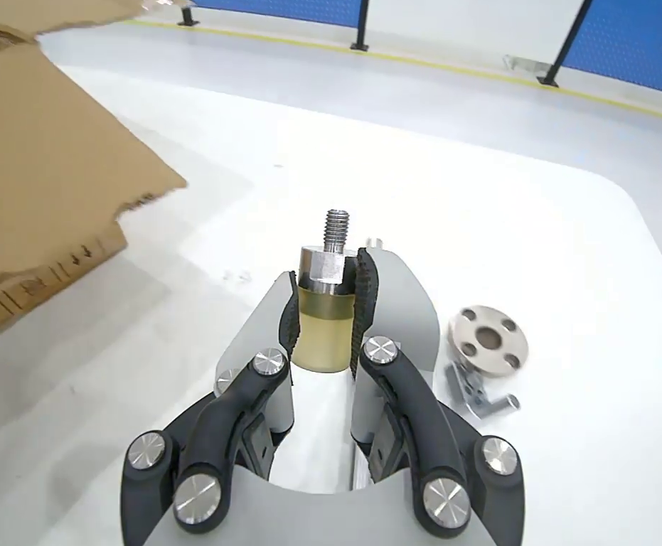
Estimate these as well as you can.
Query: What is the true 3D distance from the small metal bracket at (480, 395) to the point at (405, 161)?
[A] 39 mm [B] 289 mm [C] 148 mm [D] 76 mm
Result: B
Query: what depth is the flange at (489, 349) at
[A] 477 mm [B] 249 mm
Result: B
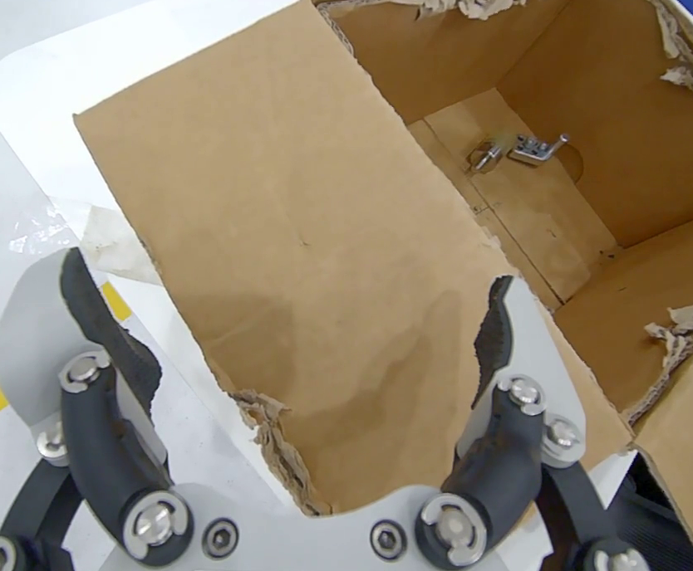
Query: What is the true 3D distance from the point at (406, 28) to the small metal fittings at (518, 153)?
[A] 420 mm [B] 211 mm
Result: B
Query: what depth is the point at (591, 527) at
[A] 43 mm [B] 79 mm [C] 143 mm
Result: B
